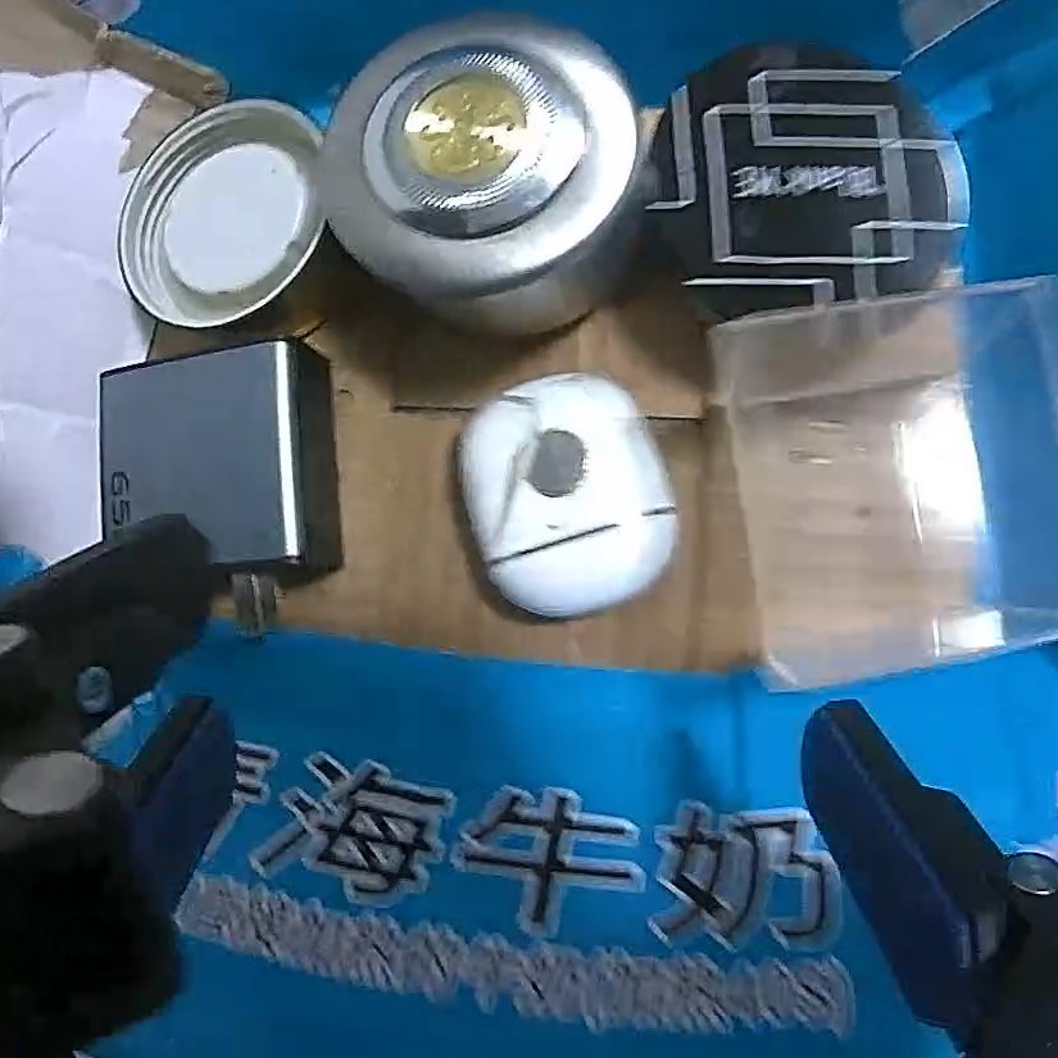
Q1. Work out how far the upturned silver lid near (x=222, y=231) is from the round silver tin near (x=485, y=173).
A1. The estimated distance from the round silver tin near (x=485, y=173) to the upturned silver lid is 0.076 m.

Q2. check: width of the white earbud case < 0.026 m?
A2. no

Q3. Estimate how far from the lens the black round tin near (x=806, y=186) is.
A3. The photo places the black round tin near (x=806, y=186) at a depth of 0.148 m.

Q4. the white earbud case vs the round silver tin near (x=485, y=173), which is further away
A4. In terms of distance to the camera, between the white earbud case and the round silver tin near (x=485, y=173) the larger belongs to the white earbud case.

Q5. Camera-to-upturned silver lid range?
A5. Looking through the camera, the upturned silver lid is about 0.175 m away.

